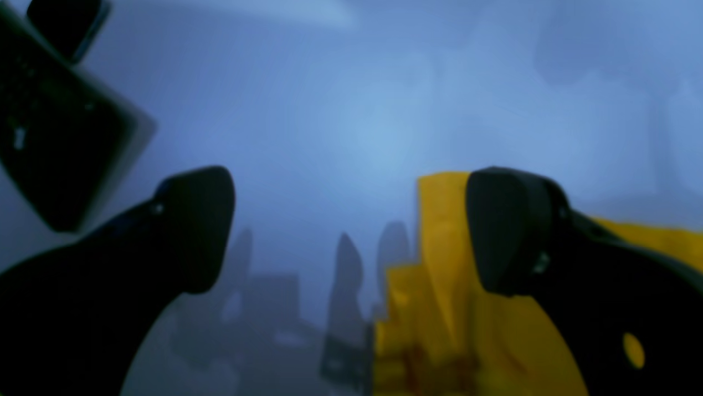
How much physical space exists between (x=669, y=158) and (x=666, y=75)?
0.049 metres

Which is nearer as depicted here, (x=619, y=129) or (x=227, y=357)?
(x=619, y=129)

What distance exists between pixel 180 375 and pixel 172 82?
0.817 ft

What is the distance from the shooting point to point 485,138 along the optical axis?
0.197 meters

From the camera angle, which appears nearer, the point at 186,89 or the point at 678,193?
the point at 678,193

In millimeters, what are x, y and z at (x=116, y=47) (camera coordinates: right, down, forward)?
(-217, -138, 279)

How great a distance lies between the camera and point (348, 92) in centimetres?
22.3

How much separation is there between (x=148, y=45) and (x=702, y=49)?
1.309 feet

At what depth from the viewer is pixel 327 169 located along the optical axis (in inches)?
8.84

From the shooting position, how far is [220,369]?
9.55 inches

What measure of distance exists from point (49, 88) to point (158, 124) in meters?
0.095

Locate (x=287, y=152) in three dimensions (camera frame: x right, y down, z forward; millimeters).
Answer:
(-49, -35, 234)

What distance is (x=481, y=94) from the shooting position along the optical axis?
0.653ft

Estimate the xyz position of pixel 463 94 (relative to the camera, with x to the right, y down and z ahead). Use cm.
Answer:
(7.6, -7.0, 20.2)

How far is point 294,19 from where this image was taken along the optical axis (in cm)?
23.8

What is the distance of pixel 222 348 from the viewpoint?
242 mm

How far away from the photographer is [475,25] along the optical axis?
0.666 ft

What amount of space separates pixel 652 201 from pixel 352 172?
0.590 ft

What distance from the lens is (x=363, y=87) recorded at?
220 millimetres

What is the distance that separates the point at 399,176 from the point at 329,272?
0.086 meters
